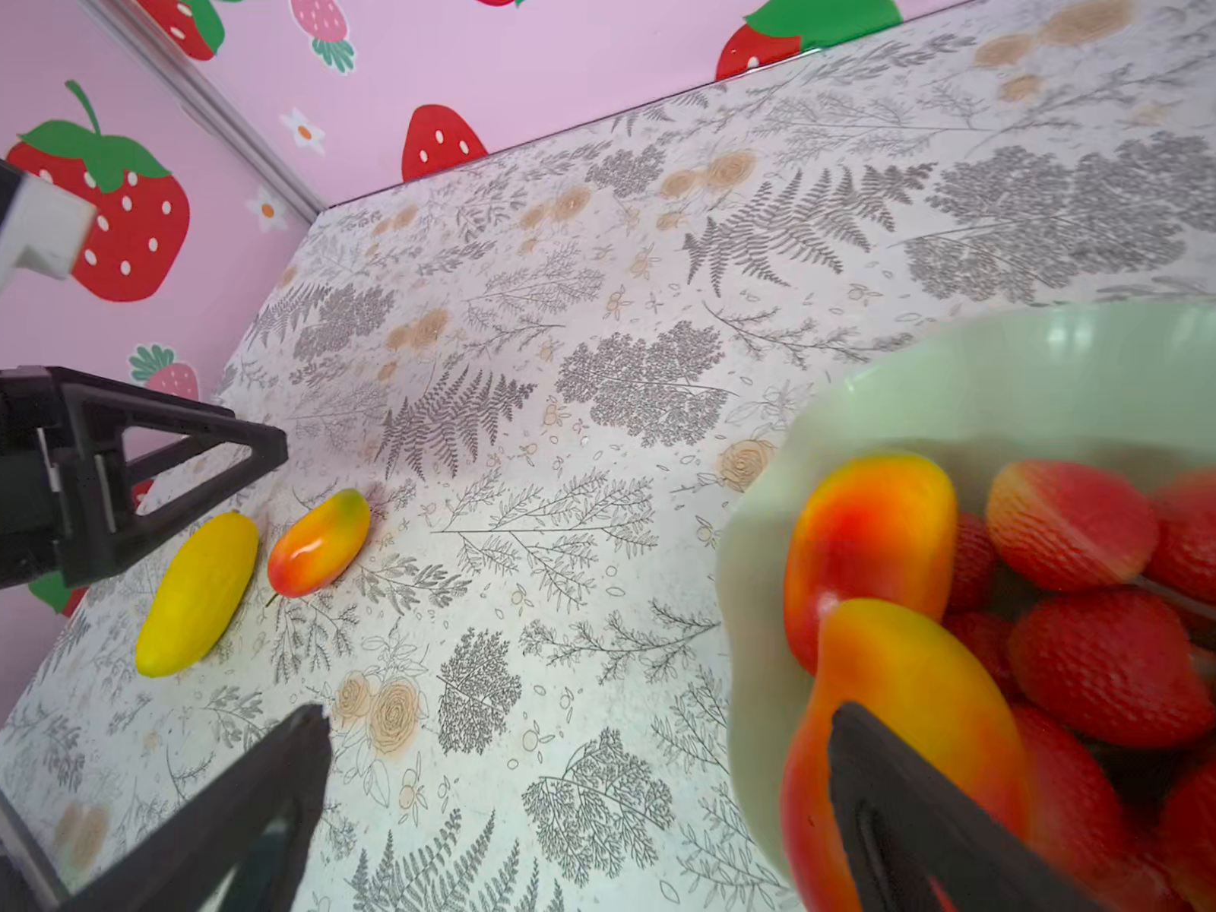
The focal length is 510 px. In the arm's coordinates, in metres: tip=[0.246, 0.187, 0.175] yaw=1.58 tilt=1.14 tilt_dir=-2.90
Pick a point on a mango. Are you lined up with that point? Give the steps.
Mango: pixel (873, 539)
Where the gripper would land, going straight down: (747, 787)
Gap right in the picture ≈ 0.067 m
Gap up in the picture ≈ 0.057 m
Picture right, in the arm's axes = (cos(yaw), sin(yaw)) = (cos(1.58), sin(1.58)) = (-0.009, 1.000)
Picture up, in the arm's axes = (-sin(yaw), cos(yaw)) = (-1.000, -0.009)
Move = gap right · picture right + gap up · picture up = 0.067 · (-0.009, 1.000) + 0.057 · (-1.000, -0.009) = (-0.058, 0.066) m
Goal = tip + move = (0.246, 0.187) + (-0.058, 0.066) = (0.188, 0.253) m
Length of the move = √((-0.058)² + 0.066²) = 0.088 m
Lined up (within 0.02 m)? 0.088 ≥ 0.02, so no
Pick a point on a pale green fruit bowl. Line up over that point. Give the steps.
Pale green fruit bowl: pixel (1147, 391)
Where the gripper would land, going straight down: (747, 787)
Gap right in the picture ≈ 0.165 m
Gap up in the picture ≈ 0.100 m
Picture right, in the arm's axes = (cos(yaw), sin(yaw)) = (cos(1.58), sin(1.58)) = (-0.009, 1.000)
Picture up, in the arm's axes = (-sin(yaw), cos(yaw)) = (-1.000, -0.009)
Move = gap right · picture right + gap up · picture up = 0.165 · (-0.009, 1.000) + 0.100 · (-1.000, -0.009) = (-0.101, 0.164) m
Goal = tip + move = (0.246, 0.187) + (-0.101, 0.164) = (0.145, 0.351) m
Length of the move = √((-0.101)² + 0.164²) = 0.193 m
Lined up before moving (within 0.02 m)? 0.193 ≥ 0.02, so no
